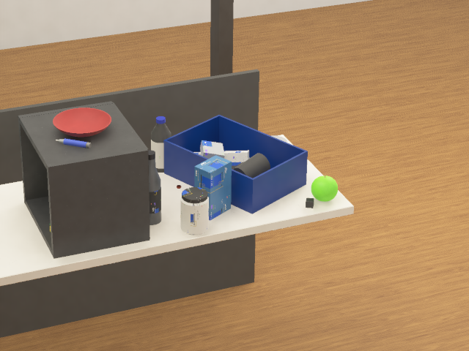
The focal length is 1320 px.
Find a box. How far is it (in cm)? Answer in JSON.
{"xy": [215, 183], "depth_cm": 396.5}
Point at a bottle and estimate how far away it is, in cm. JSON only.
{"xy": [158, 142], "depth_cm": 421.7}
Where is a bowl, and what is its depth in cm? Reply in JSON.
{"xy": [82, 121], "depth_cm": 390.3}
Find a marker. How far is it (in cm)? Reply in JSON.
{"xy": [75, 142], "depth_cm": 376.3}
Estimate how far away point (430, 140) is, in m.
6.157
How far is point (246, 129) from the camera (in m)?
4.303
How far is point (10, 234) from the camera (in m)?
3.919
